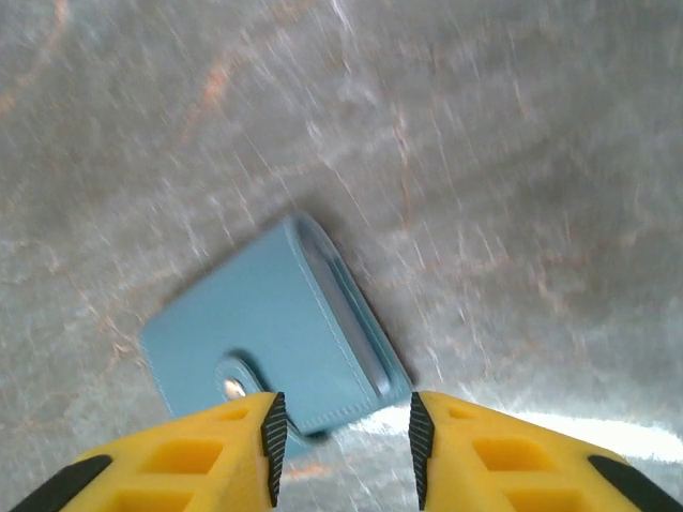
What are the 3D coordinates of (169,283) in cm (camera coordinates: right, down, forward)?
(-8.4, 1.3, 20.4)

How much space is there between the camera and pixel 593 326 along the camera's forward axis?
0.403ft

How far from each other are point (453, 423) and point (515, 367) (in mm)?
72

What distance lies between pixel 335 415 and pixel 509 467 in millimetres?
85

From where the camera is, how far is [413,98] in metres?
0.138

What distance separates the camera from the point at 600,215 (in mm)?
118

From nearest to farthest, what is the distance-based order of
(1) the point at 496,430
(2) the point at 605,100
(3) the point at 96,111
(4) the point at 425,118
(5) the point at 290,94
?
(1) the point at 496,430
(2) the point at 605,100
(4) the point at 425,118
(5) the point at 290,94
(3) the point at 96,111

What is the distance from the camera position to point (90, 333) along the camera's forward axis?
0.791ft

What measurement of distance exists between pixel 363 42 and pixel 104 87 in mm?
141

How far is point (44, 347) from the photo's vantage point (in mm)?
266

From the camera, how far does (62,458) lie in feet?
0.905

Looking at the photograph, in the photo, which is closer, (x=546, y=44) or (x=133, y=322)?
(x=546, y=44)

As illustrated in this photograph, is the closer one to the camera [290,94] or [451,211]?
[451,211]

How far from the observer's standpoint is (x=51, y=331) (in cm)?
25.9

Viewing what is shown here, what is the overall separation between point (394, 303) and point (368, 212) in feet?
0.112

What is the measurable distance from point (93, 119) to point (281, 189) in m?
0.121

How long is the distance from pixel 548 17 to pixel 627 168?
48mm

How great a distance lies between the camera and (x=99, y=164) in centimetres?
21.7

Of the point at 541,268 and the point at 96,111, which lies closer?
the point at 541,268

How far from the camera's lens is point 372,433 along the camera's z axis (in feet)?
0.535

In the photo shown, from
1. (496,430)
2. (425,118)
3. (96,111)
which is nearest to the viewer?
(496,430)

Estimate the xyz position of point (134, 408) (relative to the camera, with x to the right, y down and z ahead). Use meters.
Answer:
(-0.115, 0.084, 0.232)

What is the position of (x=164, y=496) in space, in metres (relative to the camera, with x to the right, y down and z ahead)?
(-0.024, 0.033, 0.058)
